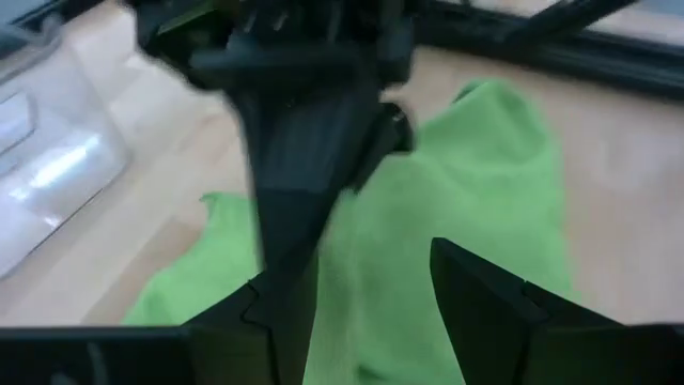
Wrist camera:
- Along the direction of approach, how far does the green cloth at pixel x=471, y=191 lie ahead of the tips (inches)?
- 5.4 inches forward.
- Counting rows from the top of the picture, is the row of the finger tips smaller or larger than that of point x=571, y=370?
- Smaller.
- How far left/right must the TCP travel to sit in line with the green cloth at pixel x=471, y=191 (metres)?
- 0.080 metres to the right.
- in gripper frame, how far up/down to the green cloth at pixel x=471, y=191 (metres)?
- 0.026 metres down.
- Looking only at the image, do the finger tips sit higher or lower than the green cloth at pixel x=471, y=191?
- Lower.
